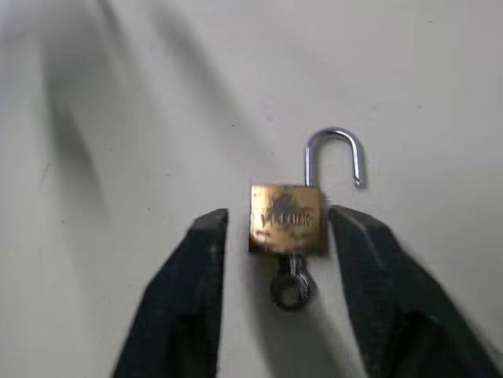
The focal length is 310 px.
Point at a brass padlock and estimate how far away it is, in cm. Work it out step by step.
Pixel: (287, 216)
Opposite edges: (251, 188), (325, 224)
Size in the image = sqrt((325 - 251)**2 + (224 - 188)**2) = 82 px
True size ~ 2.9 cm
Distance from the camera = focal length * true size / size in the image = 310 * 2.9 / 82 = 11.0 cm
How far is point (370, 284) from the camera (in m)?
0.069
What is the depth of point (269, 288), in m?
0.105
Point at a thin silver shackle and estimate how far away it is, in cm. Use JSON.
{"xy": [343, 134], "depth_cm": 11.2}
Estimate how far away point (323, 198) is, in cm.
10.8
